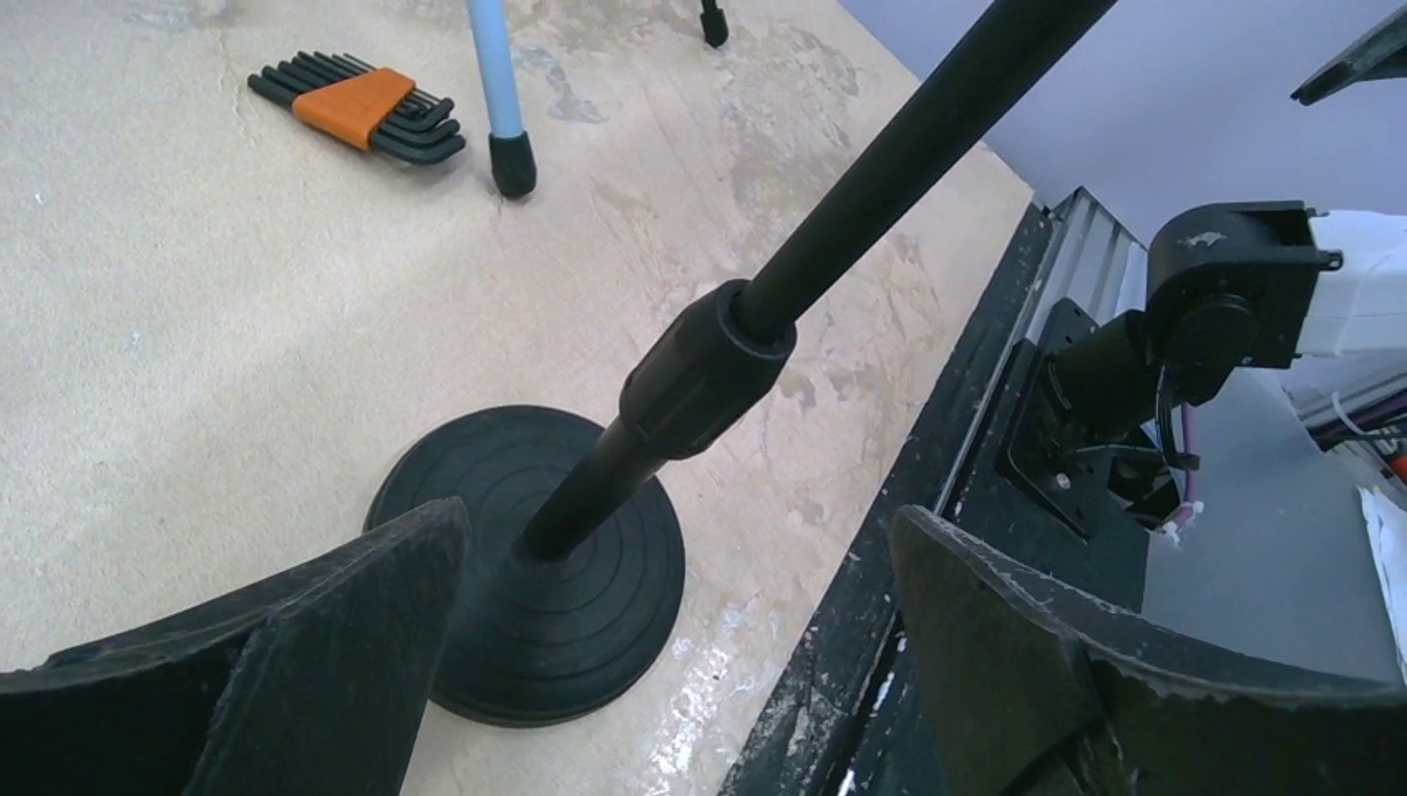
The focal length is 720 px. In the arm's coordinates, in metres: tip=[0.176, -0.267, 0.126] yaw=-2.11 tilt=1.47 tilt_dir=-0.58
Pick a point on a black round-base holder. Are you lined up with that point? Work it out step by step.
Black round-base holder: pixel (564, 622)
Going straight down, the gripper lands at: (544, 647)
Error right in the image ≈ 0.005 m
Error up in the image ≈ 0.009 m
Image right, in the arm's axes = (cos(yaw), sin(yaw)) = (cos(-2.11), sin(-2.11)) = (-0.513, -0.858)
Image up, in the arm's axes = (-sin(yaw), cos(yaw)) = (0.858, -0.513)
Move = error right × image right + error up × image up = 0.005 × (-0.513, -0.858) + 0.009 × (0.858, -0.513) = (0.005, -0.009) m
Target = tip + move = (0.176, -0.267) + (0.005, -0.009) = (0.181, -0.276) m
Length of the move = √(0.005² + (-0.009)²) = 0.010 m
Lined up (within 0.02 m)? 0.010 < 0.02, so yes
